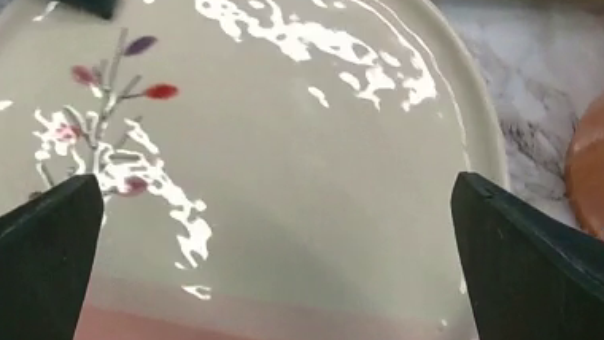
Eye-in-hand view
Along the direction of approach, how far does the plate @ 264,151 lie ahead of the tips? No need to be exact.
6 centimeters more.
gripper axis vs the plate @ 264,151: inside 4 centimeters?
nope
